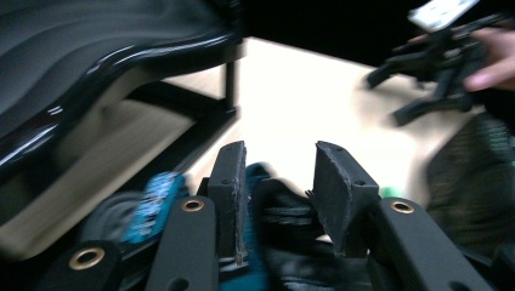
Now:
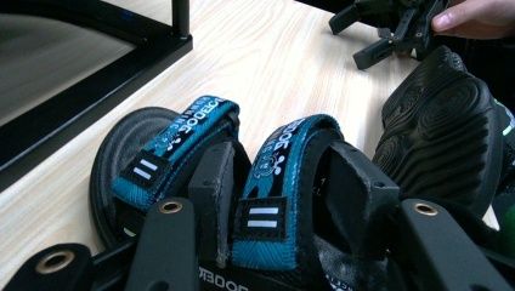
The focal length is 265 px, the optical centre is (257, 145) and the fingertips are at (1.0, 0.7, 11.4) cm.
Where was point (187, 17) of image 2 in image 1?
[235, 88]
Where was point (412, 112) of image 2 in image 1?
[456, 186]
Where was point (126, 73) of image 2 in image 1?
[186, 151]
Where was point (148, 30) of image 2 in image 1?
[201, 104]
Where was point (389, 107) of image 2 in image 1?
[432, 171]
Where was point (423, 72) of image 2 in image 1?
[464, 140]
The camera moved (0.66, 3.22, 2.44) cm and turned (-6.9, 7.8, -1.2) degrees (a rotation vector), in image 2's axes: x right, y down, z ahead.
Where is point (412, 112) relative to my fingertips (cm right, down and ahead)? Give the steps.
Same point in image 1: (456, 186)
Lens distortion: small
Corrected for the turn = (456, 186) rotated by (6.9, -7.8, 1.2) degrees = (402, 155)
Shift in y = 155 − 112 = 43 px
Pixels from centre = 155 − 145 = 10 px
Depth = (focal length × move down − pixels from centre × move ahead) / shift = (265 × 3.22 − 10 × 2.44) / 43 = (853.3 − 24.4) / 43 = 828.9 / 43 = 19.3 cm
Right of the camera = (x − centre x) × depth / focal length = (412 − 257) × 19.3 / 265 = 11.3 cm
Down from the camera = (y − centre y) × depth / focal length = (112 − 145) × 19.3 / 265 = -2.4 cm
Offset = (right, down, depth) − fingertips = (11.3, -2.4, 19.3) − (1.0, 0.7, 11.4) = (10.3, -3.1, 7.9) cm
Between the fingers? no
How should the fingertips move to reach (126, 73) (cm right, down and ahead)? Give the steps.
Same point in image 1: (186, 151)
Lens distortion: small
Corrected for the turn = (186, 151) rotated by (6.9, -7.8, 1.2) degrees = (145, 117)
Shift in y = 117 − 73 = 44 px
Pixels from centre = 117 − 145 = -28 px
Depth = (focal length × move down − pixels from centre × move ahead) / shift = (265 × 3.22 − (-28) × 2.44) / 44 = (853.3 − (-68.32)) / 44 = 921.62 / 44 = 20.9 cm
Right of the camera = (x − centre x) × depth / focal length = (126 − 257) × 20.9 / 265 = -10.3 cm
Down from the camera = (y − centre y) × depth / focal length = (73 − 145) × 20.9 / 265 = -5.7 cm
Offset = (right, down, depth) − fingertips = (-10.3, -5.7, 20.9) − (1.0, 0.7, 11.4) = (-11.3, -6.4, 9.5) cm
Between the fingers? no
